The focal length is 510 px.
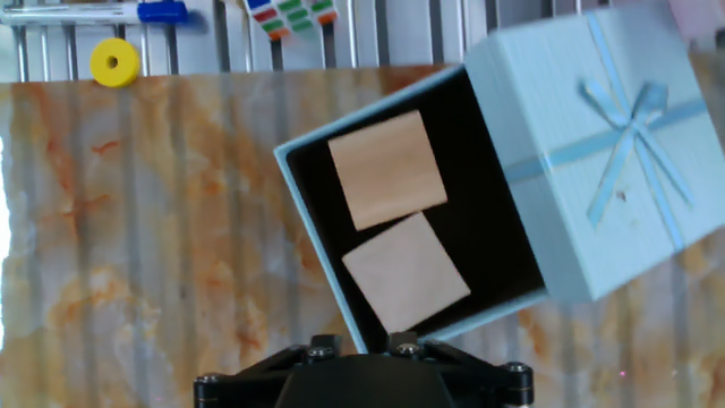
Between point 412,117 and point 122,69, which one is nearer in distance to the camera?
point 412,117

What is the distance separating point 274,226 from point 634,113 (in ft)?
0.819

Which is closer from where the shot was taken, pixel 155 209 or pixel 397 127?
pixel 397 127

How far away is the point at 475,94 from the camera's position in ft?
0.986

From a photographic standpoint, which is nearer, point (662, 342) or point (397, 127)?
point (397, 127)

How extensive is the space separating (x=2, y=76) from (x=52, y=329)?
0.199 metres

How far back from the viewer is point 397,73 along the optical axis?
375mm

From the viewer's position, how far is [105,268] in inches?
15.34

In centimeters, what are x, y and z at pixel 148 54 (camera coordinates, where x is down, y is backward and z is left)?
(-11.8, -38.8, 16.5)

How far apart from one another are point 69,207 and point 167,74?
126 mm

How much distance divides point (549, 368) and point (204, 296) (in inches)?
10.20

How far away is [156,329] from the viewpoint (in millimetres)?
388

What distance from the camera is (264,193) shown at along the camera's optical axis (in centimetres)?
38.2

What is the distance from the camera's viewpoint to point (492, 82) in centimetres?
28.6

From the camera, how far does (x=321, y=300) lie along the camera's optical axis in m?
0.380

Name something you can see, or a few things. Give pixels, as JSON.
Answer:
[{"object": "blue marker", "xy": [101, 14]}, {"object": "yellow ring", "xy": [114, 60]}]

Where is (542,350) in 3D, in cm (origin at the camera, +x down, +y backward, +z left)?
(10.0, -36.9, -12.6)

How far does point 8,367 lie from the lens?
395 millimetres
